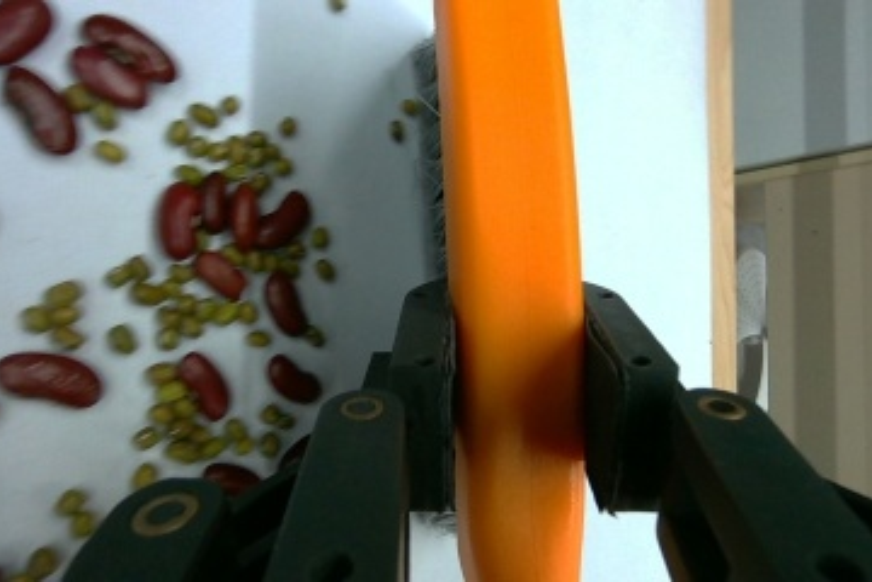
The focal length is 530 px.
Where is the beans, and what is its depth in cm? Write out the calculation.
Location: (221, 275)
Endpoints: (199, 255), (241, 292)
Size in pixels = √((241 - 199)² + (292 - 255)²) = 56 px
Real size ≈ 1.1 cm
Distance from the camera = focal length · real size / size in pixels = 530 · 1.1 / 56 = 10.4 cm
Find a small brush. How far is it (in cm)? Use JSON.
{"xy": [507, 243], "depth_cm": 8.3}
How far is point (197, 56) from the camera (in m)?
0.114
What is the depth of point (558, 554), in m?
0.086
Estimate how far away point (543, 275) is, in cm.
8.3
